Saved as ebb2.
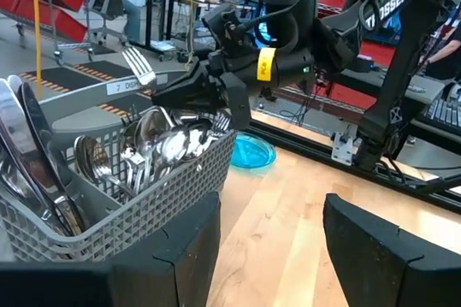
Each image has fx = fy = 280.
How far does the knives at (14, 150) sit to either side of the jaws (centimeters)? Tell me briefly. 19.2 cm left, more or less.
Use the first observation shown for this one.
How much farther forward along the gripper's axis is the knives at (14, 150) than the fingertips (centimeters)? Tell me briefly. 10.2 cm more.
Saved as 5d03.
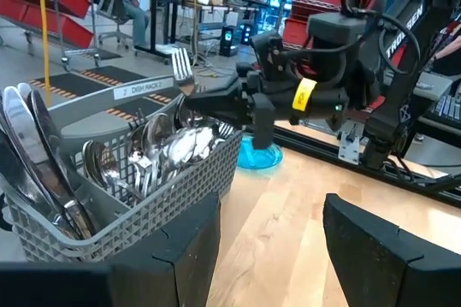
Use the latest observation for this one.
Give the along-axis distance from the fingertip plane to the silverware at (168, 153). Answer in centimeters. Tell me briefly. 22.0 cm from the fingertips.
